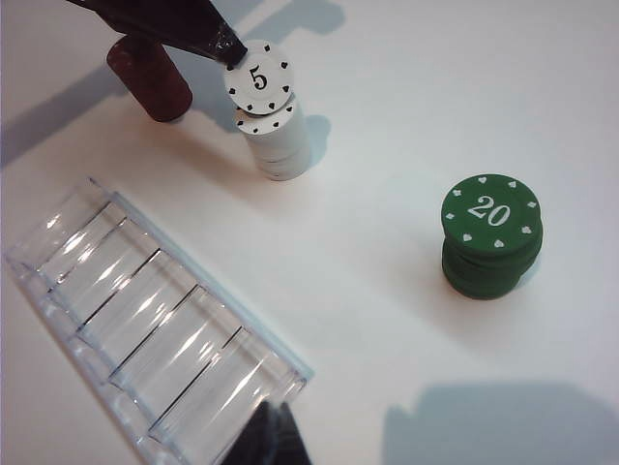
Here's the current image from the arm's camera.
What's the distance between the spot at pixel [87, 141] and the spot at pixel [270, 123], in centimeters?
My estimate is 20.0 centimeters.
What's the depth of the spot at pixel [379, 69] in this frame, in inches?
Estimated at 12.6 inches.
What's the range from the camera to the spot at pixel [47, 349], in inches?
Around 11.0 inches.
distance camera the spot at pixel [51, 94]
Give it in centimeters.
Roughly 41.1 centimeters from the viewpoint.
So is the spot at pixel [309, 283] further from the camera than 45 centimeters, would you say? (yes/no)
No
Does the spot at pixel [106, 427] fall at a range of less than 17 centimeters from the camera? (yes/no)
No
